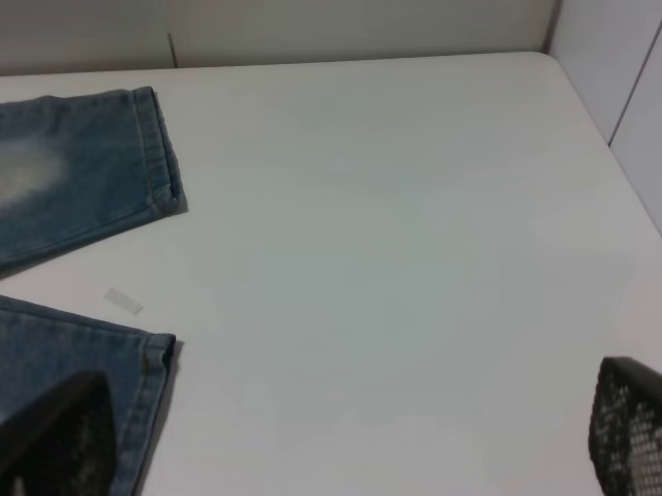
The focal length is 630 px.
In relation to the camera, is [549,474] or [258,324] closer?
[549,474]

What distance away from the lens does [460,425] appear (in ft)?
1.313

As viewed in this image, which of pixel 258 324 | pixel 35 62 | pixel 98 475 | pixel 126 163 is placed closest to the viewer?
pixel 98 475

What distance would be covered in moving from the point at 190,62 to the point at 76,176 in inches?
8.39

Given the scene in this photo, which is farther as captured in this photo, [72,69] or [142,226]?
[72,69]

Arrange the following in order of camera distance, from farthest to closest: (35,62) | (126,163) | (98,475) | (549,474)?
(35,62) > (126,163) > (549,474) > (98,475)

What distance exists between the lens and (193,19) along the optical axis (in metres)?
0.649

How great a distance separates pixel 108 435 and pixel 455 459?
318mm

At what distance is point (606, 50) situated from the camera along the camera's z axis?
592mm

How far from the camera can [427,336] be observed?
444 mm

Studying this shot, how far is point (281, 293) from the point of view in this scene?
1.530 feet

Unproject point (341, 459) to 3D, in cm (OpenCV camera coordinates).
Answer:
(0.5, 12.8, 38.3)

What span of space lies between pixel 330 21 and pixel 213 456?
467mm

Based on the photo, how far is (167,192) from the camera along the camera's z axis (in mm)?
525

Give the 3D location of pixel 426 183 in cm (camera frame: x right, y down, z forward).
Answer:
(8.2, -5.7, 55.4)

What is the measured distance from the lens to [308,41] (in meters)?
0.683

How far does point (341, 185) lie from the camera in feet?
1.802

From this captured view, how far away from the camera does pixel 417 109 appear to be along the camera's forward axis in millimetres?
629

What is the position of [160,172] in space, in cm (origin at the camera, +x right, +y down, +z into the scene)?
(-14.8, -6.5, 54.2)

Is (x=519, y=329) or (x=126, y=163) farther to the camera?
(x=126, y=163)

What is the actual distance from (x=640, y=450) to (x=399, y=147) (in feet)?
1.671

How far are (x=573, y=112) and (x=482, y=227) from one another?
0.199 m

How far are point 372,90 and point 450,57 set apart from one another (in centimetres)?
10.9
